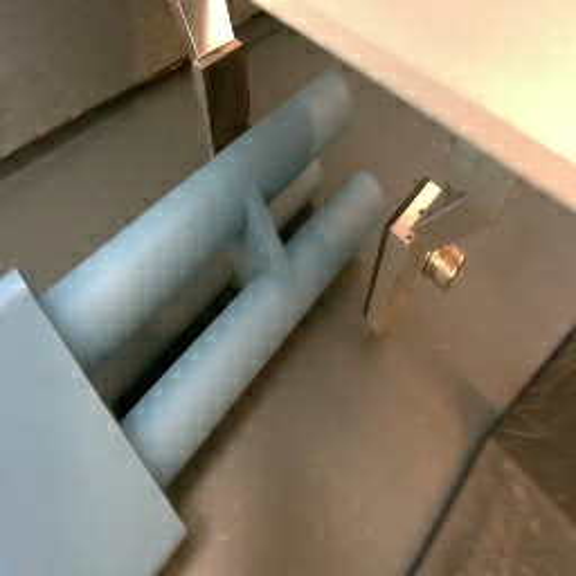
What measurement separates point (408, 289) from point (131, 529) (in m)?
0.101

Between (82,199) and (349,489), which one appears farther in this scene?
(82,199)

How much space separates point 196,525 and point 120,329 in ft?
0.185

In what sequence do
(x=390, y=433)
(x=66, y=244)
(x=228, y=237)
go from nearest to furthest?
(x=228, y=237), (x=390, y=433), (x=66, y=244)

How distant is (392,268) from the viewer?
0.119 m

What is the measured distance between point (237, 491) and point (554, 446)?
10.2 centimetres

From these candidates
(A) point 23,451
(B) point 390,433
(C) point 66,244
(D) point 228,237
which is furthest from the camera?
(C) point 66,244

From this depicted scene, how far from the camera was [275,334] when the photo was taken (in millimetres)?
112

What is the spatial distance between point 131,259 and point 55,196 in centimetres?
10.8

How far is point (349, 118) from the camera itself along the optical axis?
0.131 m

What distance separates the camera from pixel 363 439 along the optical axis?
124 millimetres

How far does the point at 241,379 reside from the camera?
105 millimetres

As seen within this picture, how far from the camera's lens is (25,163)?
0.172 meters

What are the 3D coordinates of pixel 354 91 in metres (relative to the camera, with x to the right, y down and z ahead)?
(0.043, -0.087, 0.207)

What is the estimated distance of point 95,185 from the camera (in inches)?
6.66

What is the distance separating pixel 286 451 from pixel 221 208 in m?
0.066

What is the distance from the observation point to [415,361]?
137 millimetres

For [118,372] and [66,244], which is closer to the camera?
[118,372]

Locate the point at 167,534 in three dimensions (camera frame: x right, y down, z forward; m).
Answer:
(-0.028, 0.046, 0.086)

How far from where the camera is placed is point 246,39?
0.224 m

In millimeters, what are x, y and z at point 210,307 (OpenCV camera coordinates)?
(-29, 6, 143)

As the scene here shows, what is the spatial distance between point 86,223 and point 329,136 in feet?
0.370
